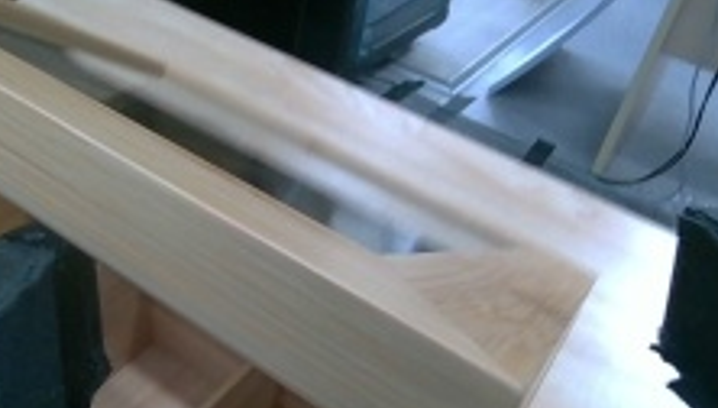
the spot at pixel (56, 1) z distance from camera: 565 millimeters.
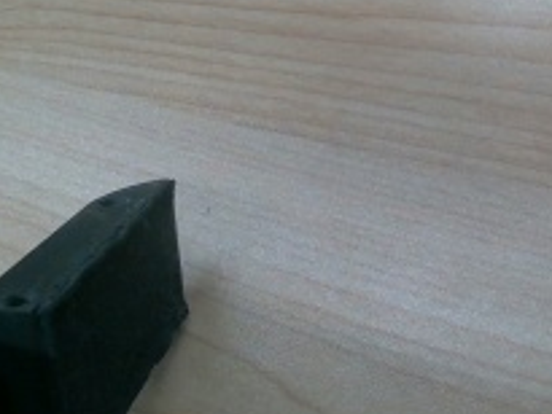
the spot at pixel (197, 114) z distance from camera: 128 millimeters.
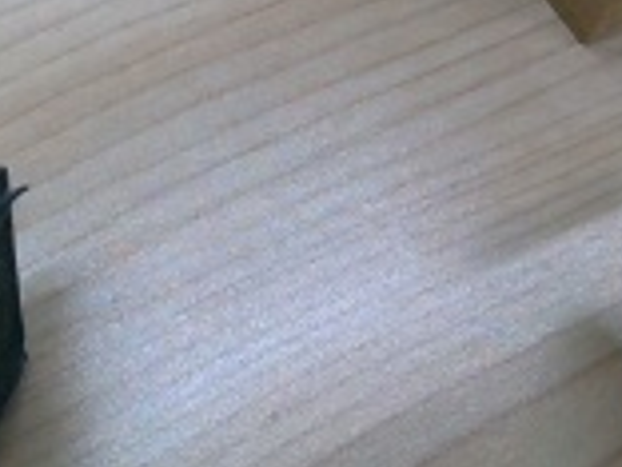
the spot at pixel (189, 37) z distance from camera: 126 millimeters.
